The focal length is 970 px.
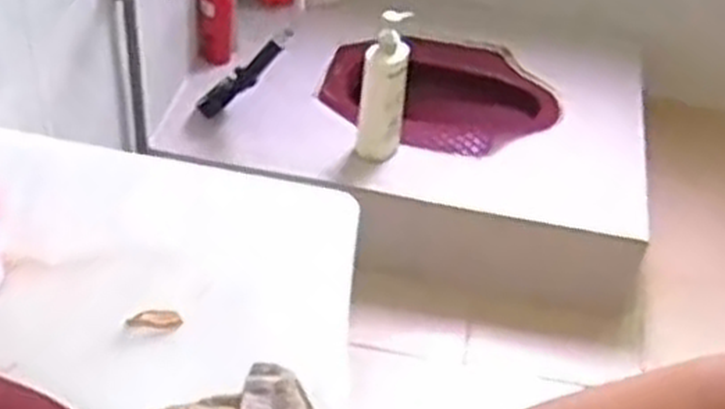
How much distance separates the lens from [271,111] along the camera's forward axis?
71.68 inches

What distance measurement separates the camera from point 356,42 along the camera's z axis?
80.47 inches

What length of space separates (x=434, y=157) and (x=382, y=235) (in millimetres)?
174

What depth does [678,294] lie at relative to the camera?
1788 millimetres

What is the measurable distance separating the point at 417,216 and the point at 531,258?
218mm

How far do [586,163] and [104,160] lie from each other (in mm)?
1216

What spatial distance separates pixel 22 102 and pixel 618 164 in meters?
1.098

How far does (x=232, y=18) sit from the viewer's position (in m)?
1.955

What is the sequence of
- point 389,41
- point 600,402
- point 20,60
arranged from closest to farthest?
point 600,402, point 20,60, point 389,41

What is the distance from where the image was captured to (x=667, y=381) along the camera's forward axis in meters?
0.306

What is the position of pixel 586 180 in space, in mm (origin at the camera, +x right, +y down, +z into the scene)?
(413, -45, 1781)

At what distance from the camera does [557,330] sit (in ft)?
5.953

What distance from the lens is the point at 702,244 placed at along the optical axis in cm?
175.1

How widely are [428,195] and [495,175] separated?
0.135 metres

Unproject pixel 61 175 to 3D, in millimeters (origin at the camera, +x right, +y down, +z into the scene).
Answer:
(-229, -22, 746)

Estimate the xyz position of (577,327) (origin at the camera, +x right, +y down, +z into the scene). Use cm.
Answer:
(39.8, 22.8, 179.8)

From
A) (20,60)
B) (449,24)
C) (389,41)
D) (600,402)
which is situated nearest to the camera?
(600,402)

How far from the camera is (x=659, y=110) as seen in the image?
2.285 meters

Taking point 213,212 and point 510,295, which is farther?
point 510,295

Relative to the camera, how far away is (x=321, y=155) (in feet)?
5.786

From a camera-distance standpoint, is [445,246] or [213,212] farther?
[445,246]

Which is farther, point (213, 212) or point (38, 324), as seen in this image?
point (213, 212)
